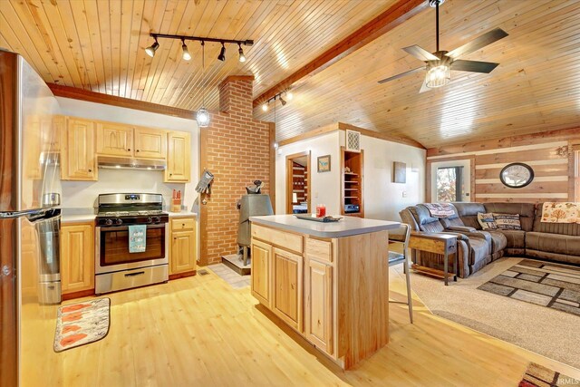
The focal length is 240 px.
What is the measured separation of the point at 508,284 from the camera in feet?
10.7

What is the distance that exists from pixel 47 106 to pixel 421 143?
288 inches

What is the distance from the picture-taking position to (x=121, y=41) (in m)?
2.86

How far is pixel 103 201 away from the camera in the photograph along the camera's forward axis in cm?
332

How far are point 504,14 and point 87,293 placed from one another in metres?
5.89

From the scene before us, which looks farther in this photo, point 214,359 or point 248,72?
point 248,72

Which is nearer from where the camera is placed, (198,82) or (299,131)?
(198,82)

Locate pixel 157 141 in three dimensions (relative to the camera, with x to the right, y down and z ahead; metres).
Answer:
(-1.93, -0.75, 3.56)

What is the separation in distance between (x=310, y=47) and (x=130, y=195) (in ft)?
10.9

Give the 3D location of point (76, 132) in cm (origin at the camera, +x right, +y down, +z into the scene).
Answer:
(-265, -75, 304)

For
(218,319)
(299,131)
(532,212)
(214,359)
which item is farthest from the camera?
(299,131)

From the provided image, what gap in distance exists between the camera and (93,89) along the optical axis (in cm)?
400

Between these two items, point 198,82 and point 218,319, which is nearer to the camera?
point 218,319

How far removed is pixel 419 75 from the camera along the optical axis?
411 cm

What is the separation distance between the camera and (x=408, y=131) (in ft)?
20.0

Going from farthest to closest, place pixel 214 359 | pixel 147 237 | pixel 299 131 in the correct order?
pixel 299 131 → pixel 147 237 → pixel 214 359

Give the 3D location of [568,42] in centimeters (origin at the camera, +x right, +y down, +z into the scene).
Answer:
(350, -190, 307)

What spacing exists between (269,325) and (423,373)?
127 cm

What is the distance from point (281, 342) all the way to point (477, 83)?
4906 mm

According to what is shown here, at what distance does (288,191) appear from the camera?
22.0 feet

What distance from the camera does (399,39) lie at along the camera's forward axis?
3357mm

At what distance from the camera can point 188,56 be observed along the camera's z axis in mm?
2938

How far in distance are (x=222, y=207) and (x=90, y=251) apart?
1.83 m
